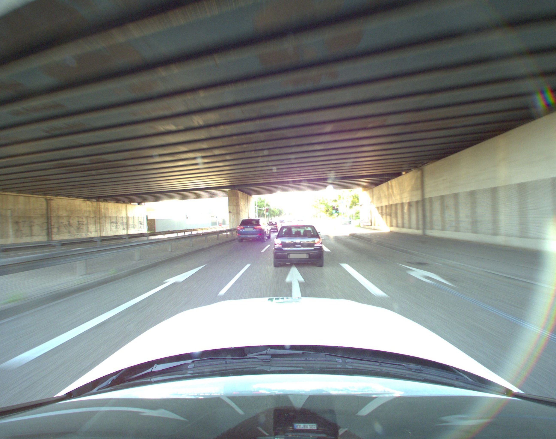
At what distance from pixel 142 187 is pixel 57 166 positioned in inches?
342

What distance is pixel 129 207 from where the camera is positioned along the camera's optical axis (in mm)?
32275

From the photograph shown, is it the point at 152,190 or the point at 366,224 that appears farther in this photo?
the point at 366,224

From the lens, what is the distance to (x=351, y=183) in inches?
912

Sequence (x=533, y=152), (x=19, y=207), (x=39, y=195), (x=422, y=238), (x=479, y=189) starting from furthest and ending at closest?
1. (x=39, y=195)
2. (x=19, y=207)
3. (x=422, y=238)
4. (x=479, y=189)
5. (x=533, y=152)

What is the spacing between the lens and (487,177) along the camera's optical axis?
29.6ft

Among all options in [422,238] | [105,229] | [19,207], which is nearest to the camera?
[422,238]

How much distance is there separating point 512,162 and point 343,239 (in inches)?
362

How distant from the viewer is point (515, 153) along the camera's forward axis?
783cm

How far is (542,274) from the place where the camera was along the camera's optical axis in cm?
470

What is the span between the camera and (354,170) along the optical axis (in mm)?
16965

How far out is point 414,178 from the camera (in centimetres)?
1476

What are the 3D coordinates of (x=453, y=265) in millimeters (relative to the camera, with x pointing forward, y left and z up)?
(6451, -5327, -1433)

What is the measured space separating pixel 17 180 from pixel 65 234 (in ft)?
33.2

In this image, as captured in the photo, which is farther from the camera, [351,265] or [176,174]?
[176,174]

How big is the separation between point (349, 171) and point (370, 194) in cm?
875

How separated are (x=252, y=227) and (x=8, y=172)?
51.1ft

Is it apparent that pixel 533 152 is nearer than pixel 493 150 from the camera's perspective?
Yes

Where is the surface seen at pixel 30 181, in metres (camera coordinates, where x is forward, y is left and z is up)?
(15.75, 19.06, 2.74)

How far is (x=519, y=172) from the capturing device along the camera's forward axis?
7.67 metres

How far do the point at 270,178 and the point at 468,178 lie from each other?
1322 centimetres

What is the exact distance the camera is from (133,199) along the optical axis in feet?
99.8

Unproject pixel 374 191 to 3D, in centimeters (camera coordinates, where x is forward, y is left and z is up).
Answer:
(2289, -1015, 290)
